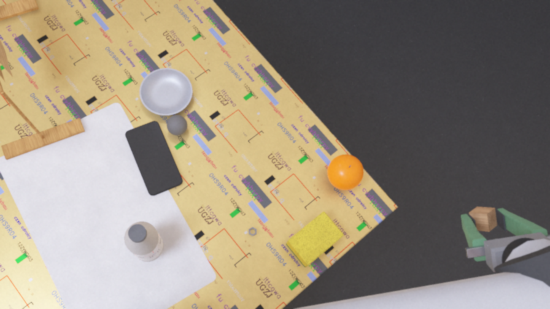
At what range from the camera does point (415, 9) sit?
2.303 m

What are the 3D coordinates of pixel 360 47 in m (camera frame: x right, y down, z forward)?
(0.358, -0.448, 2.214)

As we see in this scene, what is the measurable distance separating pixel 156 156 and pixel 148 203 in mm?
99

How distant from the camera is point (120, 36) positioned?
3.863 feet

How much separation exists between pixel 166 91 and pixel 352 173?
0.435m

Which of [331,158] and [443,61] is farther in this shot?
[443,61]

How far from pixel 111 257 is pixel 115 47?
1.514 ft

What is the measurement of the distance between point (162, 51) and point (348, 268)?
1.102 metres

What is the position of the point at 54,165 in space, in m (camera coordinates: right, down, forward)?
(-0.445, 0.022, 1.069)

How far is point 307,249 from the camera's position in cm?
102.5

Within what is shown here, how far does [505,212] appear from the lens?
70.5 centimetres

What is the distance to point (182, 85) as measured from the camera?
3.760ft

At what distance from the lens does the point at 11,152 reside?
1.057 metres

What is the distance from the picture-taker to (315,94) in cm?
212.4

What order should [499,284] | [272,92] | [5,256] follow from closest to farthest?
[499,284], [5,256], [272,92]

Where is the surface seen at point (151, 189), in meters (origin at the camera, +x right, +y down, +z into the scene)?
(-0.249, 0.070, 1.065)

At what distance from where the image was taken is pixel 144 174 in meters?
1.073

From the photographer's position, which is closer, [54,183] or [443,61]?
[54,183]

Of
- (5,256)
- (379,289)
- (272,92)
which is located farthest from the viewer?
(379,289)

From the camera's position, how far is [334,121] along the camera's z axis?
2.093m

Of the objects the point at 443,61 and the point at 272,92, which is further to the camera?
the point at 443,61

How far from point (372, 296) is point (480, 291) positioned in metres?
0.089

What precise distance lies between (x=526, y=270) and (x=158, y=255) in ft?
2.348
